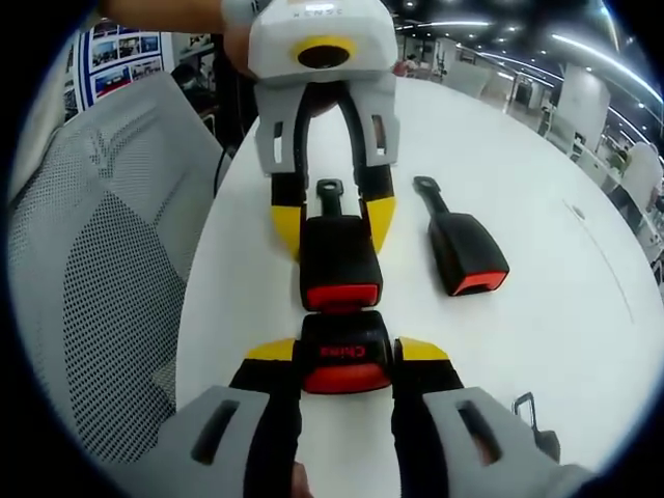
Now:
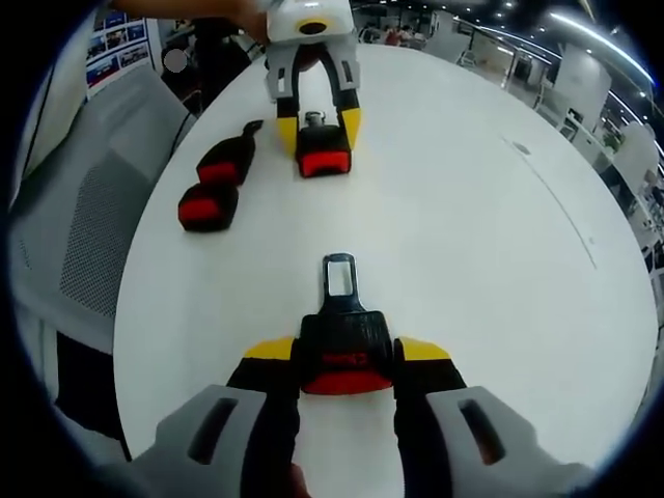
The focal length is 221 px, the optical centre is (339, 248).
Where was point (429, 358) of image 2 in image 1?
on the gripper
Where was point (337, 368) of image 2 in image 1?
moved
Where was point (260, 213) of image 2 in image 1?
hidden
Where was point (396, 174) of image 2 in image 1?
[519, 273]
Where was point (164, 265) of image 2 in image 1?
hidden
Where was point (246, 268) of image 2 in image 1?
hidden
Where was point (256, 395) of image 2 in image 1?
on the gripper
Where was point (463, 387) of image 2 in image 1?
on the gripper
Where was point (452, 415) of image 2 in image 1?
on the gripper
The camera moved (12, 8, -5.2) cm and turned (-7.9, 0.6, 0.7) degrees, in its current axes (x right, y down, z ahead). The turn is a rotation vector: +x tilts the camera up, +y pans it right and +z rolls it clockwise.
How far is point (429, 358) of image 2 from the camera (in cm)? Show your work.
Same point in image 1: it moves with the camera, so can't triangulate
Depth: about 8.3 cm
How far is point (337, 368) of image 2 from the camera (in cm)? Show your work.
Same point in image 1: it moved, so can't triangulate
Depth: about 9.7 cm
